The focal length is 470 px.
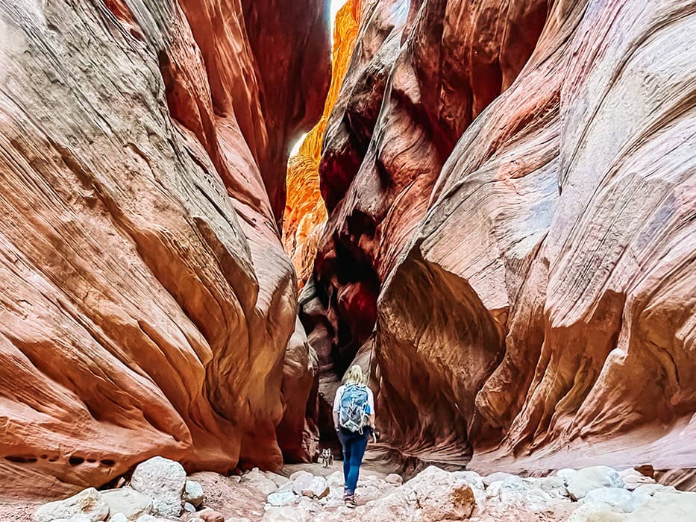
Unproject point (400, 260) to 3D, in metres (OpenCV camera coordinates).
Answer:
(0.89, -0.01, 7.96)

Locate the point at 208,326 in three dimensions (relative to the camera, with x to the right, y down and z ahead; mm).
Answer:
(-1432, 670, 4852)

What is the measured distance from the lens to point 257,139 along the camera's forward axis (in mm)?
10258

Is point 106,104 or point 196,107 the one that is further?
point 196,107

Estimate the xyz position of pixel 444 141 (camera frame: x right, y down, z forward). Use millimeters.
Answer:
(2165, -2673, 10555)

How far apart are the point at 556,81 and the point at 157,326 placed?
18.7ft

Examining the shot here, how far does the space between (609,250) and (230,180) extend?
5.82 metres

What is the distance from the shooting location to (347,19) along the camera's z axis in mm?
28453

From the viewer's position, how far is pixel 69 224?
11.4ft

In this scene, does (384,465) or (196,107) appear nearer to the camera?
(196,107)

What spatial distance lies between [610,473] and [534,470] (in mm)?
1465

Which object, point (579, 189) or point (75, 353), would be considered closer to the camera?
point (75, 353)

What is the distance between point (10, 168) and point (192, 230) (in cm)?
165

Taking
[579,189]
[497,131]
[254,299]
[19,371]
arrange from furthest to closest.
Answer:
[497,131] > [254,299] > [579,189] > [19,371]

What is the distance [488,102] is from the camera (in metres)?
8.88

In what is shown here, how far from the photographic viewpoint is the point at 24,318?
2.95 m

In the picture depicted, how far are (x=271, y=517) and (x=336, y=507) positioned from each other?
0.71 m

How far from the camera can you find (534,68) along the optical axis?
6.89 m

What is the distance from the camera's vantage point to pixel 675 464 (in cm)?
262

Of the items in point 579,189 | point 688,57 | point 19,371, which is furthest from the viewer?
point 579,189

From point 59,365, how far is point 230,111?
659 centimetres

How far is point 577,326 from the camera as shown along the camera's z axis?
4.09m

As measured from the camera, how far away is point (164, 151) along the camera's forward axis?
460 centimetres
